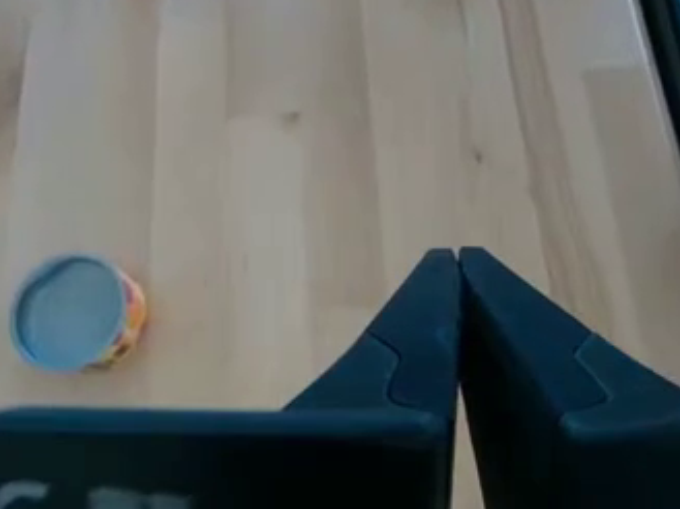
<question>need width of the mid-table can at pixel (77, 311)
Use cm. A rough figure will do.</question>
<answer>7</answer>
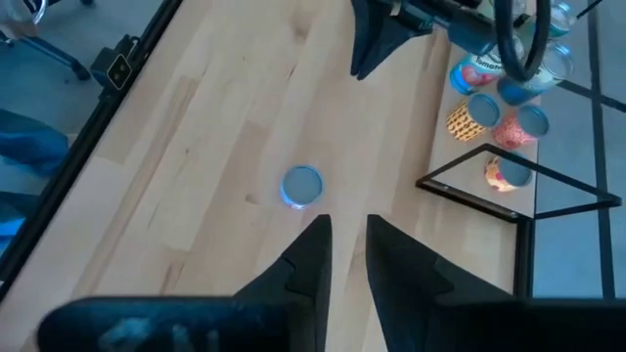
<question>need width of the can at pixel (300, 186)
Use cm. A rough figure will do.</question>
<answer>7</answer>
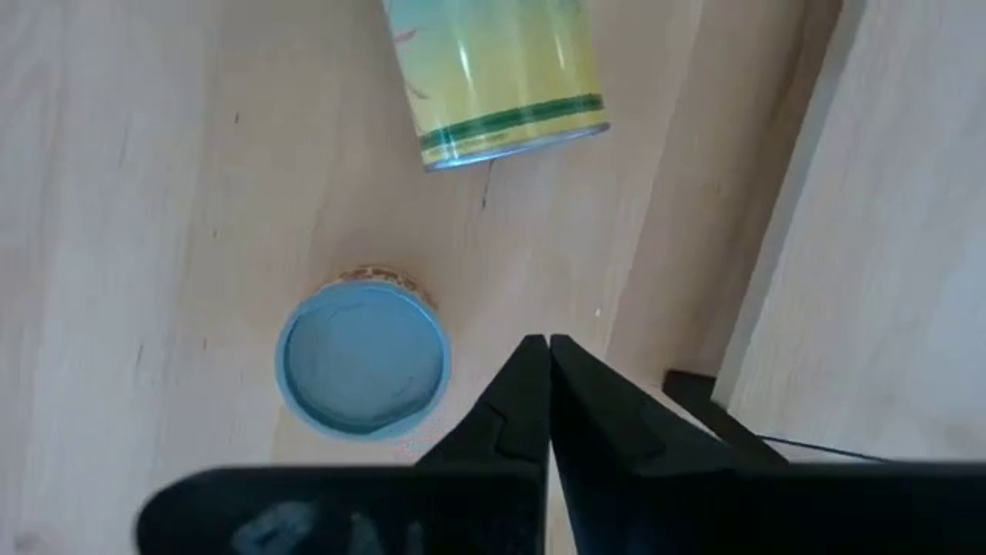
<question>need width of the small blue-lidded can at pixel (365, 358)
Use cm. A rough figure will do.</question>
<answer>6</answer>
